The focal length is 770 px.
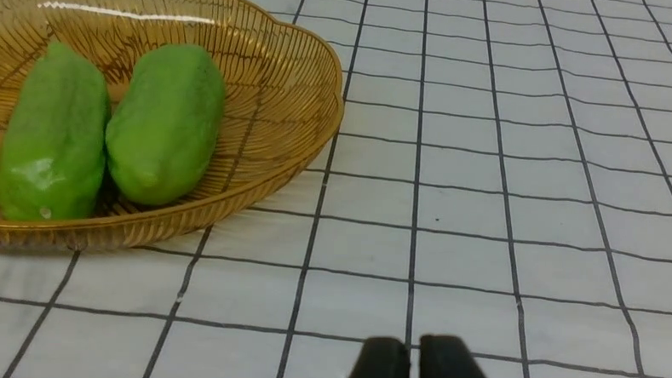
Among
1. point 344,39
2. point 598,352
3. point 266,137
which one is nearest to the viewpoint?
point 598,352

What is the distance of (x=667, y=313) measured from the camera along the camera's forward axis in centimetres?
34.7

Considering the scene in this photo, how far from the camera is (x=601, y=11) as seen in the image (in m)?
0.653

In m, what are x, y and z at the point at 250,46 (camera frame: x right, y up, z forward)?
(-0.052, 0.088, 0.485)

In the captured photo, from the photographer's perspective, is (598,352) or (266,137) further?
(266,137)

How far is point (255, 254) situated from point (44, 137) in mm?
103

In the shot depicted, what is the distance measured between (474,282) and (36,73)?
230 millimetres

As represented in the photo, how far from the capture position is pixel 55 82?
0.373 m

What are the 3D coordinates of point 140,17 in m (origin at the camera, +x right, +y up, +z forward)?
(-0.122, 0.107, 0.496)

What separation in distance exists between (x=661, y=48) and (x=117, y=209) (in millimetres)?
441

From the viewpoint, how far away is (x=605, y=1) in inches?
26.50

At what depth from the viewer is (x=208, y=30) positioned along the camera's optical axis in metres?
0.496

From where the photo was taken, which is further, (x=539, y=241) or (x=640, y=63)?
(x=640, y=63)

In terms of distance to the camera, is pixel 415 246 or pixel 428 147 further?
pixel 428 147

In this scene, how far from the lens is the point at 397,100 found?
0.492 metres

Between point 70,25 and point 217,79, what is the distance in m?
0.132

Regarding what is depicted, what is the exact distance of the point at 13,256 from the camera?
34.7 centimetres

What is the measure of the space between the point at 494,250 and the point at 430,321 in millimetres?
63

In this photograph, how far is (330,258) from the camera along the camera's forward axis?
361 millimetres

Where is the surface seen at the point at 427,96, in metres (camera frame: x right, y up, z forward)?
(0.059, 0.060, 0.498)

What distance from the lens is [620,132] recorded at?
0.482m

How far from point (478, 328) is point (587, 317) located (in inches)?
2.06

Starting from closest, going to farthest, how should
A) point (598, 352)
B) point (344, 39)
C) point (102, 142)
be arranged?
point (598, 352) → point (102, 142) → point (344, 39)
